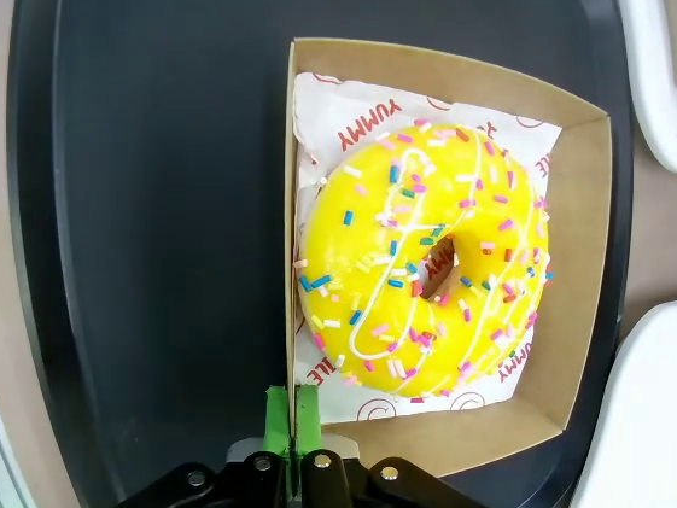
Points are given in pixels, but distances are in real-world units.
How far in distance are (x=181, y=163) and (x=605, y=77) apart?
0.204 metres

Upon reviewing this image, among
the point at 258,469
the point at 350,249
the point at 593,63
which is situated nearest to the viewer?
the point at 258,469

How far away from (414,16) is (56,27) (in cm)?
14.0

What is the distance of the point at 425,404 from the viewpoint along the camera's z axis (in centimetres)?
17.6

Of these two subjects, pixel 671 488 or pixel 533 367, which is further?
pixel 671 488

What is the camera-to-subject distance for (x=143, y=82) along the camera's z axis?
0.138 metres

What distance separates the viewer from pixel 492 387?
0.183 m

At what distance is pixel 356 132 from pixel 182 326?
9.4 cm

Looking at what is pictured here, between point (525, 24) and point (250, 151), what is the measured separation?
138 millimetres

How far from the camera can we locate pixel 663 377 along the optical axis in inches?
8.85

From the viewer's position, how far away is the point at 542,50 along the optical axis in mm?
174

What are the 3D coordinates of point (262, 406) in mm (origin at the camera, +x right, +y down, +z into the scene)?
(-30, 61, 167)

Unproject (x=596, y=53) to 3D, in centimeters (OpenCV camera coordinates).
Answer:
(13.3, -10.4, 18.1)

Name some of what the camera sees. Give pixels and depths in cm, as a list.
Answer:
- black tray (151, 219): 14.6 cm
- shallow cardboard holder (582, 280): 16.5 cm

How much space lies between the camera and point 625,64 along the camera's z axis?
0.173m

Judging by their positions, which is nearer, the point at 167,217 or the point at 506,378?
the point at 167,217

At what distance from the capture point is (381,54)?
0.128m

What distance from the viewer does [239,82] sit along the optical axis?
0.480 feet
